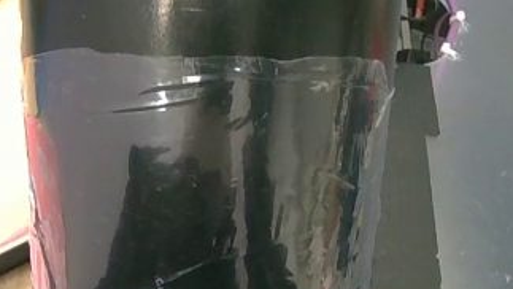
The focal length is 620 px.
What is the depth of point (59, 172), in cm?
9.2
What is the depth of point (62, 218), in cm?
9.4
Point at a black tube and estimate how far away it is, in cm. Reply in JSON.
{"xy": [212, 29], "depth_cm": 7.9}
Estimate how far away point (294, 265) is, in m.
0.093
